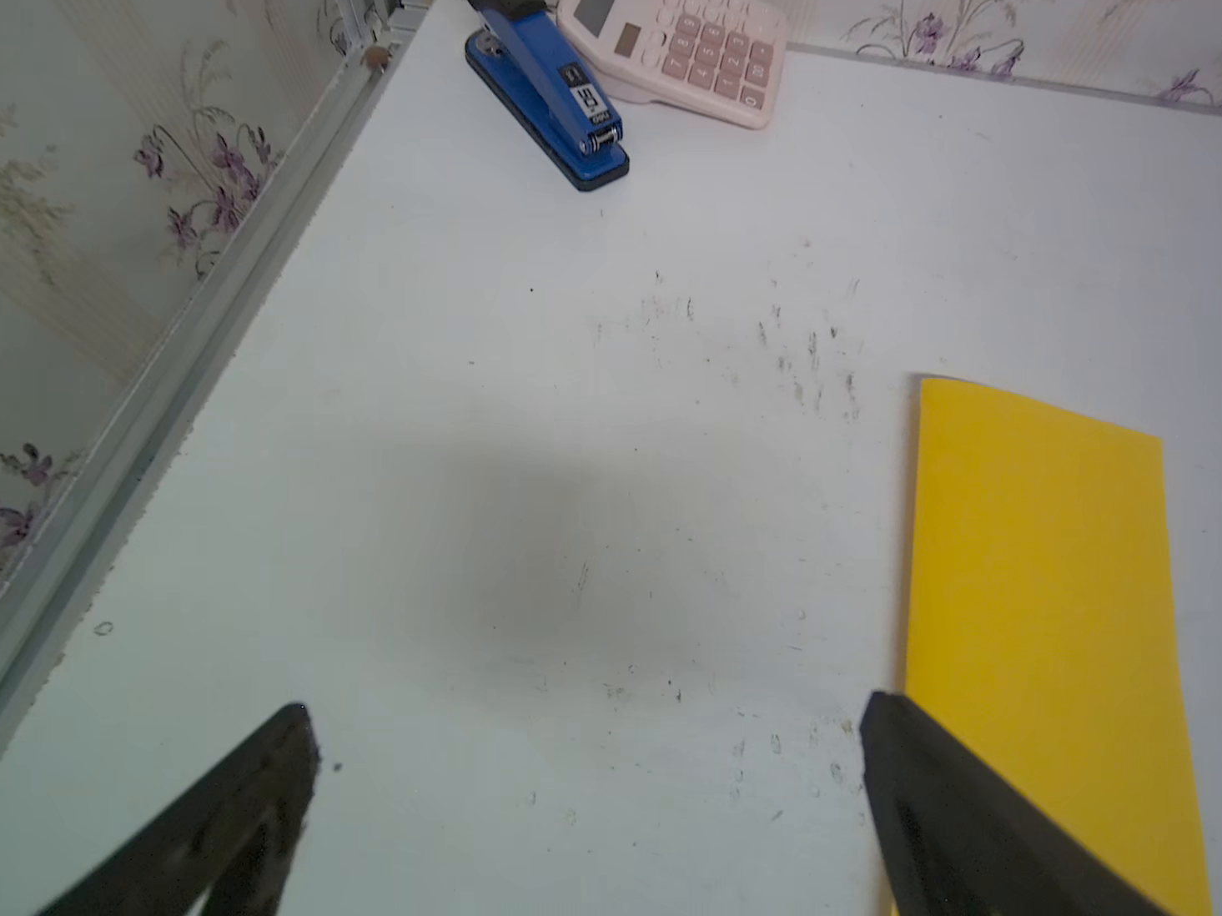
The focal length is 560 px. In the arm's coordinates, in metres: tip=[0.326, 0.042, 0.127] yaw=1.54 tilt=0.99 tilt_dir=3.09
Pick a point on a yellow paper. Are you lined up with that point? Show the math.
Yellow paper: pixel (1045, 634)
Where the gripper would land if it went straight down: (592, 739)
Offset right in the picture ≈ 0.177 m
Offset up in the picture ≈ 0.031 m
Picture right, in the arm's axes = (cos(yaw), sin(yaw)) = (cos(1.54), sin(1.54)) = (0.031, 1.000)
Picture up, in the arm's axes = (-sin(yaw), cos(yaw)) = (-1.000, 0.031)
Move = offset right × picture right + offset up × picture up = 0.177 × (0.031, 1.000) + 0.031 × (-1.000, 0.031) = (-0.026, 0.178) m
Target = tip + move = (0.326, 0.042) + (-0.026, 0.178) = (0.300, 0.220) m
Length of the move = √((-0.026)² + 0.178²) = 0.180 m
Lined up (within 0.02 m)? 0.180 ≥ 0.02, so no
